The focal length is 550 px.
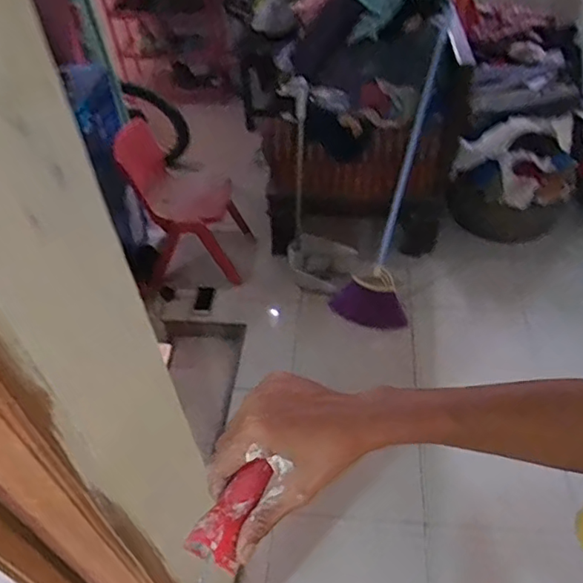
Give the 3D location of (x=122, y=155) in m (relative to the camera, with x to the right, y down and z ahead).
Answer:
(-0.574, -0.460, 1.898)

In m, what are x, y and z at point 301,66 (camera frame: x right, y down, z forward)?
(0.041, -0.884, 2.202)

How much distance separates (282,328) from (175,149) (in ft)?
3.231

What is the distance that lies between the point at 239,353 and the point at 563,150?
1358 millimetres

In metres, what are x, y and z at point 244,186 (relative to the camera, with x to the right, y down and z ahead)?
(-0.185, -0.413, 2.191)

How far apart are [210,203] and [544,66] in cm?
132.6

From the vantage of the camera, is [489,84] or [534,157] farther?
[489,84]

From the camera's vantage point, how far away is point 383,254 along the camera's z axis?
6.378ft

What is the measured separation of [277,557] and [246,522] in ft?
3.686

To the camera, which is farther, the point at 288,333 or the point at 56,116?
the point at 288,333

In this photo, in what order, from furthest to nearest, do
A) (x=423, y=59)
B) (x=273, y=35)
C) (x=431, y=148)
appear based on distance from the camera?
(x=273, y=35)
(x=431, y=148)
(x=423, y=59)

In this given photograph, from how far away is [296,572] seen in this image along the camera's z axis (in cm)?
136.0

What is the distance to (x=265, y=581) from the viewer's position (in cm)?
133.0

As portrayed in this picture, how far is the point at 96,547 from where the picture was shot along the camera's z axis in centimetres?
68.1

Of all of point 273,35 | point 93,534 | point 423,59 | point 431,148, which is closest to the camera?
point 93,534

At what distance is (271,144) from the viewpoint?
6.299 ft

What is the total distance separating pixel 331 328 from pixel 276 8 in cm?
120.4

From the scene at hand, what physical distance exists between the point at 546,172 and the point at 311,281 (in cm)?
93.5

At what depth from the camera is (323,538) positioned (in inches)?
55.32

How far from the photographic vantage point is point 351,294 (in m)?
1.963

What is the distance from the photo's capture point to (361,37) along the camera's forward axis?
1862 mm

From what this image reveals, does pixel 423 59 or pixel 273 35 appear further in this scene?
pixel 273 35

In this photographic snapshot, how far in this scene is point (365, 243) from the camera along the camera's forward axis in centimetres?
197.7
